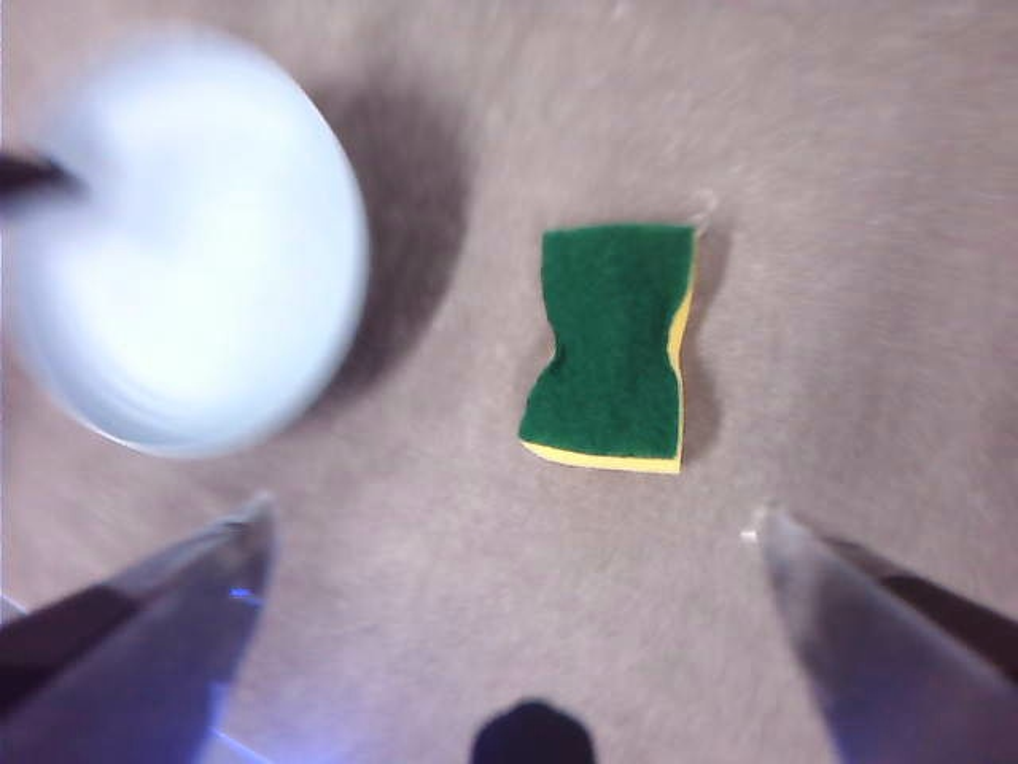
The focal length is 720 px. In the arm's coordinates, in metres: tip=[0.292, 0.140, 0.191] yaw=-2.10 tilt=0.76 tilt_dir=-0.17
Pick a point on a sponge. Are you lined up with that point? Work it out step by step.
Sponge: at (613, 346)
Spot straight below the gripper: (656, 579)
Error right in the picture ~ -0.007 m
Error up in the picture ~ 0.092 m
Picture right, in the arm's axes = (cos(yaw), sin(yaw)) = (cos(-2.10), sin(-2.10)) = (-0.505, -0.863)
Picture up, in the arm's axes = (-sin(yaw), cos(yaw)) = (0.863, -0.505)
Move = error right * picture right + error up * picture up = -0.007 * (-0.505, -0.863) + 0.092 * (0.863, -0.505) = (0.083, -0.040) m
New position = tip + move = (0.292, 0.140) + (0.083, -0.040) = (0.375, 0.100) m
Length of the move = sqrt(0.083**2 + (-0.040)**2) = 0.092 m
Lined up (within 0.02 m)? 0.092 >= 0.02, so no
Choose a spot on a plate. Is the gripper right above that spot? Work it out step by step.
Plate: at (175, 239)
Spot straight below the gripper: (656, 579)
Error right in the picture ~ -0.270 m
Error up in the picture ~ 0.196 m
Picture right, in the arm's axes = (cos(yaw), sin(yaw)) = (cos(-2.10), sin(-2.10)) = (-0.505, -0.863)
Picture up, in the arm's axes = (-sin(yaw), cos(yaw)) = (0.863, -0.505)
Move = error right * picture right + error up * picture up = -0.270 * (-0.505, -0.863) + 0.196 * (0.863, -0.505) = (0.305, 0.134) m
New position = tip + move = (0.292, 0.140) + (0.305, 0.134) = (0.597, 0.274) m
Length of the move = sqrt(0.305**2 + 0.134**2) = 0.333 m
Lined up (within 0.02 m)? 0.333 >= 0.02, so no
